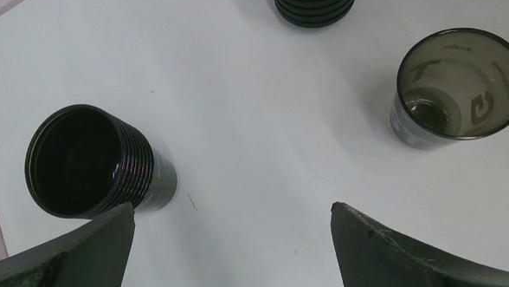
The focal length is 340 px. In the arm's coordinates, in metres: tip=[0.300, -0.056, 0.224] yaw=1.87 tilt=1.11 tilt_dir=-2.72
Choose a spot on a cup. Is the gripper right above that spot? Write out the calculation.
Cup: at (452, 95)
Going straight down, the gripper lands at: (280, 231)
Offset right in the image: about 0.167 m
Offset up in the image: about 0.120 m
Image right, in the arm's axes = (cos(yaw), sin(yaw)) = (cos(1.87), sin(1.87)) = (-0.295, 0.956)
Image up, in the arm's axes = (-sin(yaw), cos(yaw)) = (-0.956, -0.295)
Move = offset right * image right + offset up * image up = 0.167 * (-0.295, 0.956) + 0.120 * (-0.956, -0.295) = (-0.164, 0.124) m
Goal = tip + move = (0.300, -0.056) + (-0.164, 0.124) = (0.136, 0.068) m
Length of the move = sqrt((-0.164)^2 + 0.124^2) = 0.206 m
Lined up (within 0.02 m)? 0.206 >= 0.02, so no
